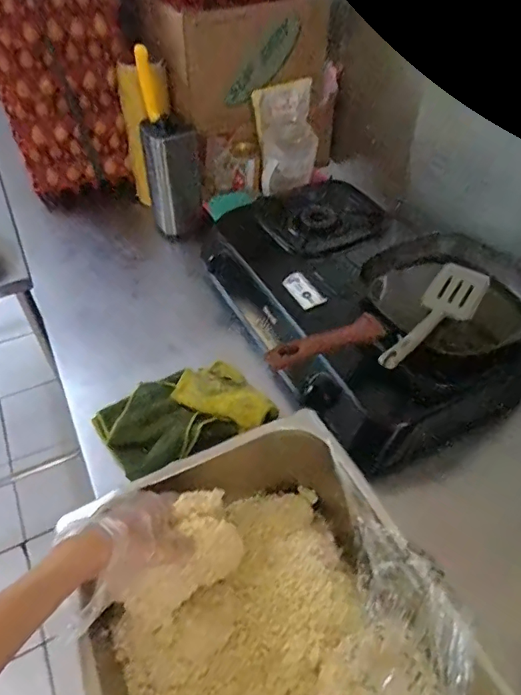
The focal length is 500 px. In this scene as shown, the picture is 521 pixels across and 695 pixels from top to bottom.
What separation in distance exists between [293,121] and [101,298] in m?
0.567

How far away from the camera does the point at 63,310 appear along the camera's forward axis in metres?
1.033

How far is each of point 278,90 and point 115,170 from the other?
0.459m

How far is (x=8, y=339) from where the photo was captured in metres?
2.172

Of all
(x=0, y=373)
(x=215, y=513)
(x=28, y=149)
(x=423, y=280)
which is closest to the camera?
(x=215, y=513)

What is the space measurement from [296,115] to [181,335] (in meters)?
0.550

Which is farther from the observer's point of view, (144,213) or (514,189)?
(144,213)

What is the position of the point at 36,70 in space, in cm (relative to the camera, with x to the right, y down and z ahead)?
(-49.3, -60.9, 109.8)

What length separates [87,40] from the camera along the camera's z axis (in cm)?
107.4

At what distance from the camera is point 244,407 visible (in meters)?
0.766

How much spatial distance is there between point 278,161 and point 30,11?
0.579 m

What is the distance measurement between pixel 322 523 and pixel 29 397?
1.902 meters

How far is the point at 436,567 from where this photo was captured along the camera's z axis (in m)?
0.503

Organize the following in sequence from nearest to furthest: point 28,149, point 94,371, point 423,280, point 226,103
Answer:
point 423,280 < point 94,371 < point 226,103 < point 28,149

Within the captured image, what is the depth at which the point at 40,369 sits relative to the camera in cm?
221.3

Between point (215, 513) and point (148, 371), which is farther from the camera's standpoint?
point (148, 371)

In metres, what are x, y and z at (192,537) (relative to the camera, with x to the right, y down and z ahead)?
(-0.070, 0.196, 0.515)

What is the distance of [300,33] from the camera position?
3.662 ft

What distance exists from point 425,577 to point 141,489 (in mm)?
309

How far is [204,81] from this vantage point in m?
1.053

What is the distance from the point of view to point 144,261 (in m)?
1.138

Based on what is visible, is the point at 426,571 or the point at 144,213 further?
the point at 144,213

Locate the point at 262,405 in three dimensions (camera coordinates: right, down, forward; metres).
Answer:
(0.004, 0.090, 0.770)
